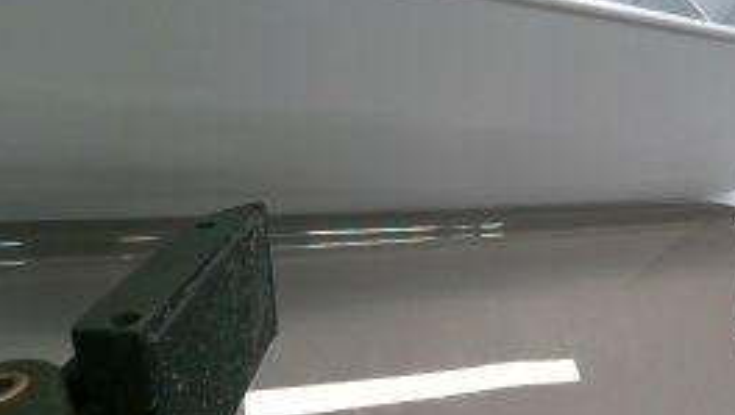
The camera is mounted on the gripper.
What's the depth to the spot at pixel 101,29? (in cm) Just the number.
9.9
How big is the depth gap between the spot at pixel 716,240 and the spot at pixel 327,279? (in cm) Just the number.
5.9
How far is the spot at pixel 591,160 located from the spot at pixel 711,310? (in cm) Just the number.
6.8
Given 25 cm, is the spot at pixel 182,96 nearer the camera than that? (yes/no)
yes
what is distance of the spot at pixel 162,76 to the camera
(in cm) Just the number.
11.0
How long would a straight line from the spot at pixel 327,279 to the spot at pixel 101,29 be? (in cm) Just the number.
7.3
